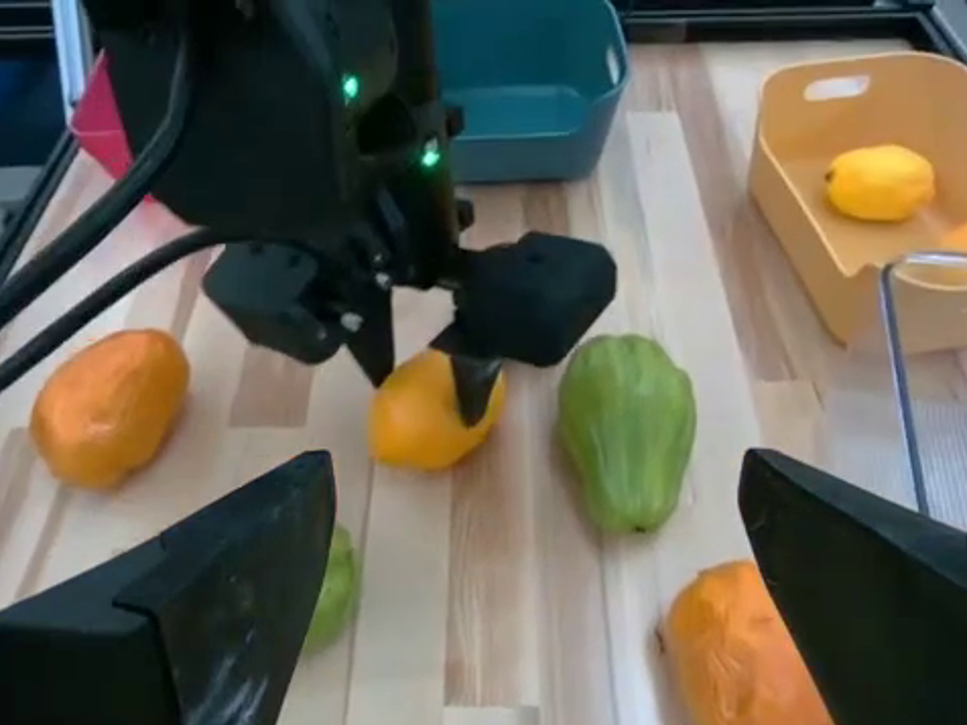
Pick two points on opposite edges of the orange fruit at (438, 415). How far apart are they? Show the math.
Physical span ≈ 6.0 cm
Edge pixels: (374, 394), (486, 432)
Span in the image = √((486 - 374)² + (432 - 394)²) = 118 px
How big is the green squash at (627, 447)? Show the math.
Physical span ≈ 9.9 cm
Edge pixels: (627, 336), (627, 531)
Span in the image = 531 - 336 = 195 px
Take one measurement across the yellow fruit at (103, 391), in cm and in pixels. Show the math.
Physical span ≈ 6.7 cm
Edge pixels: (76, 353), (150, 458)
Span in the image = √((150 - 76)² + (458 - 353)²) = 128 px
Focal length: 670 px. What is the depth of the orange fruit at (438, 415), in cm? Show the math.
Distance from the camera = focal length · physical span / span in the image = 670 · 6.0 / 118 = 34.1 cm
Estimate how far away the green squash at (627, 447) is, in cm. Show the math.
Distance from the camera = focal length · physical span / span in the image = 670 · 9.9 / 195 = 34.0 cm
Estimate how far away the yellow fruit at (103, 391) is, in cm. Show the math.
Distance from the camera = focal length · physical span / span in the image = 670 · 6.7 / 128 = 35.1 cm
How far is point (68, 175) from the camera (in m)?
0.524
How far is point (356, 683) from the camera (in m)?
0.306
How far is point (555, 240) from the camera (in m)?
0.272
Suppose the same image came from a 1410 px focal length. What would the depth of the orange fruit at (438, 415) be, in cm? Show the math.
Distance from the camera = focal length · physical span / span in the image = 1410 · 6.0 / 118 = 71.7 cm
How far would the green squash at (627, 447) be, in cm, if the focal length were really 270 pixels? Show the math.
Distance from the camera = focal length · physical span / span in the image = 270 · 9.9 / 195 = 13.7 cm
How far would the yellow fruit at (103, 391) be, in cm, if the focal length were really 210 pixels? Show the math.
Distance from the camera = focal length · physical span / span in the image = 210 · 6.7 / 128 = 11.0 cm
